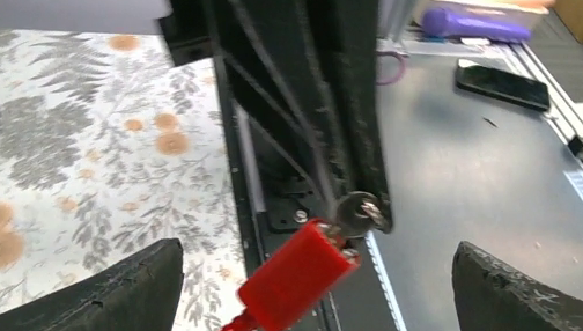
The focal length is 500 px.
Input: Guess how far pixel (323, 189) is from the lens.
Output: The distance between the lens and pixel (323, 189) is 6 inches.
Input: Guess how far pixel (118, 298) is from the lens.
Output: The distance between the lens and pixel (118, 298) is 4 inches.
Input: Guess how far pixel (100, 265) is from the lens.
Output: The distance between the lens and pixel (100, 265) is 19 inches.
